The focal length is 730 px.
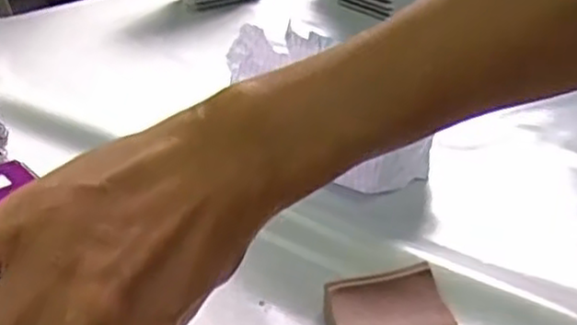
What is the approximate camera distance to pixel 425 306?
21.94 inches

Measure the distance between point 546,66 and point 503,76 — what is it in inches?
0.71

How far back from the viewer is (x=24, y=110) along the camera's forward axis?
0.89 meters

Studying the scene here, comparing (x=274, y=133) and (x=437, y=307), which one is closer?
(x=274, y=133)

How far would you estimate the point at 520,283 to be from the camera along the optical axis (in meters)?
0.59

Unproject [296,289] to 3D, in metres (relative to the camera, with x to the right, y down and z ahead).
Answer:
(0.007, 0.106, 0.613)

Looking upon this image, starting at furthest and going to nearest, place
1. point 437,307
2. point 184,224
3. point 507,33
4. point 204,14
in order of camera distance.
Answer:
point 204,14, point 437,307, point 507,33, point 184,224

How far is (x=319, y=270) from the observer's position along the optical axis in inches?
24.56

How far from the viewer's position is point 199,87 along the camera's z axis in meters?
1.06

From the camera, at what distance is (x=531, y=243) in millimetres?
648

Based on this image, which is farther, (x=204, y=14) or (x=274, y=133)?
(x=204, y=14)

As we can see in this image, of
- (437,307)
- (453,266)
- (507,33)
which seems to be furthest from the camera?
(453,266)

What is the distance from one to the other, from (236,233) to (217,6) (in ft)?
3.77

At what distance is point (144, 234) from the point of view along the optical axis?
0.24 metres

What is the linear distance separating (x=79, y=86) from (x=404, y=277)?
689mm

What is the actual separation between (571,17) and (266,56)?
1.665 feet

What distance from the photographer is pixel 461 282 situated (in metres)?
0.59

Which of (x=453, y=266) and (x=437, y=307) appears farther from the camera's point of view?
(x=453, y=266)

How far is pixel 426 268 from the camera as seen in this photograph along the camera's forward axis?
0.60 meters

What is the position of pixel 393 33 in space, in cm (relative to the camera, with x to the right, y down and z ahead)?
(3.9, -4.8, 26.8)

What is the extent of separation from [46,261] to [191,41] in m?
1.00

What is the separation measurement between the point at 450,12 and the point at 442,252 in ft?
1.30

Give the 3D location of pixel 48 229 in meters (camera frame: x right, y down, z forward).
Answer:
(-0.076, 0.021, 0.228)
